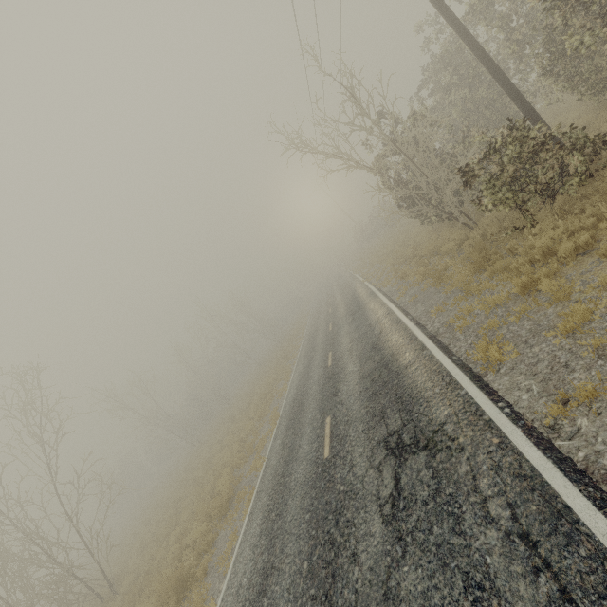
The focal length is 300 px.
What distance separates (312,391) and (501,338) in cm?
799

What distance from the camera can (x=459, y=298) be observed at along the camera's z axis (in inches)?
328

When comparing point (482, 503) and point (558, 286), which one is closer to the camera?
point (482, 503)

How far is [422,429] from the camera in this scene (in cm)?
546

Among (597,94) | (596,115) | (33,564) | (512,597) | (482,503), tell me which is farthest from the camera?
(33,564)

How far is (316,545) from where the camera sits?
5.36m

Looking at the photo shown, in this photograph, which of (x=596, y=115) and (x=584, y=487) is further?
(x=596, y=115)

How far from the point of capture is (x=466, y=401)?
203 inches

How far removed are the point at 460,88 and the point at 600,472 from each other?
1668 cm

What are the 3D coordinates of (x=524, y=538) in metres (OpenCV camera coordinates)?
(2.24, 2.37, 3.07)

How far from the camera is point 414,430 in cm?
560

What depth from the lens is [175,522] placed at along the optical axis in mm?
15164

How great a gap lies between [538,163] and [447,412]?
687 cm

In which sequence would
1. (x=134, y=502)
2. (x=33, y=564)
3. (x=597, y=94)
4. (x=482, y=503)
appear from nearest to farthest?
(x=482, y=503) < (x=597, y=94) < (x=33, y=564) < (x=134, y=502)

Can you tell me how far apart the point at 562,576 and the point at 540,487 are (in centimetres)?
82

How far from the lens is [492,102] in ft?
44.8

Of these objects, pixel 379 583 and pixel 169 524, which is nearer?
pixel 379 583

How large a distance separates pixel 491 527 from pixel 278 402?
1474 cm

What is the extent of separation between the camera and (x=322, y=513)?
5.88 meters

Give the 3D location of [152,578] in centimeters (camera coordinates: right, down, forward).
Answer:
(-526, 955, 1055)

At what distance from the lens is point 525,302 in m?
6.11
